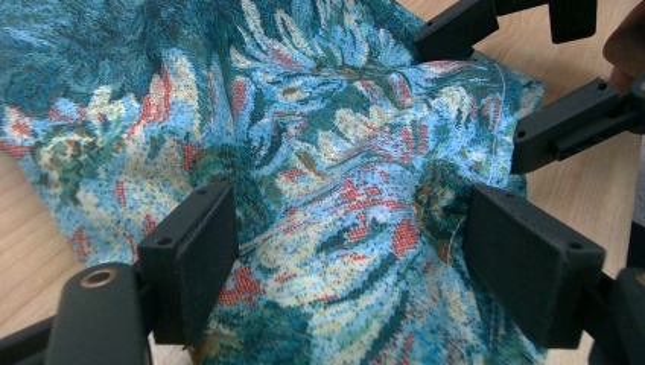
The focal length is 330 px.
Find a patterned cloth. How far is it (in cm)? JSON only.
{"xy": [166, 95], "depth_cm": 10.6}
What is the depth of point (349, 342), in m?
0.073
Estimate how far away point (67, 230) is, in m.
0.093
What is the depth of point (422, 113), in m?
0.096
